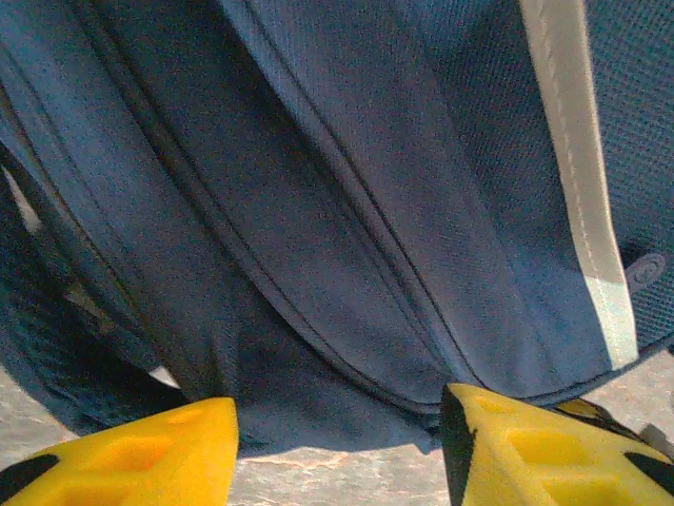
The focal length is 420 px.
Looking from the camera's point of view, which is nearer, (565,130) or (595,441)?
(595,441)

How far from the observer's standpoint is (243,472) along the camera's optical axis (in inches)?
9.00

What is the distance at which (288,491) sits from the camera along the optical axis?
0.246 meters

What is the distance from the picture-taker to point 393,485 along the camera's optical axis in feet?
0.914

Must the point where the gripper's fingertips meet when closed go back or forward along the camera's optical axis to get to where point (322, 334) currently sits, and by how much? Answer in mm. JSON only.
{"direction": "forward", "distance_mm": 24}

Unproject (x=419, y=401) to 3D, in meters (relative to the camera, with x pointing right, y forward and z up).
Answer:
(0.029, 0.138, -0.049)

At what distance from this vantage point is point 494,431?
0.227ft

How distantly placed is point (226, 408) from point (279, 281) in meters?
0.034

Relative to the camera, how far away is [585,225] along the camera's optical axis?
115mm

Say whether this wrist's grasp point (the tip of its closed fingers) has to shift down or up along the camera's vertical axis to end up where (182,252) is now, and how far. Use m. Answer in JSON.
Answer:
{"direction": "up", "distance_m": 0.035}

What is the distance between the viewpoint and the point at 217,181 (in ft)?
0.314

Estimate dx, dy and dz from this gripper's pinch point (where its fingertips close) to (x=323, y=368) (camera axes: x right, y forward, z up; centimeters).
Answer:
(-0.4, 3.0, 0.0)

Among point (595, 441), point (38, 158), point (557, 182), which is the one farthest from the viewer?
point (557, 182)

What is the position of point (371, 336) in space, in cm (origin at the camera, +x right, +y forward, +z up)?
(1.2, 12.2, -2.4)

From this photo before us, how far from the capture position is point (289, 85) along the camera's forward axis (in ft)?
0.274

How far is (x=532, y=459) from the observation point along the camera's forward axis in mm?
71

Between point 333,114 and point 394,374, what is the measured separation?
8.2 centimetres

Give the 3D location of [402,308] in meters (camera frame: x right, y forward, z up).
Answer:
(0.021, 0.120, -0.016)

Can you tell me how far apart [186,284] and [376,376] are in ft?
0.211

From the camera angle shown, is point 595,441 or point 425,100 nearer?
point 595,441

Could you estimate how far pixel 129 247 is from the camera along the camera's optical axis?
9.5 centimetres

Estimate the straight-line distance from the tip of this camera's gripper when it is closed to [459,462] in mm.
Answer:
28

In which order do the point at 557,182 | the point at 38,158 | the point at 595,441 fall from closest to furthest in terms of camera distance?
the point at 595,441 → the point at 38,158 → the point at 557,182

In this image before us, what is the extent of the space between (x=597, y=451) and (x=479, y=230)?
6.2 cm

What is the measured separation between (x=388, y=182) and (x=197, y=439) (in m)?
0.067

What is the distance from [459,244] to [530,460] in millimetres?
57

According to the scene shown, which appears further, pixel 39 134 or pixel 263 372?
pixel 263 372
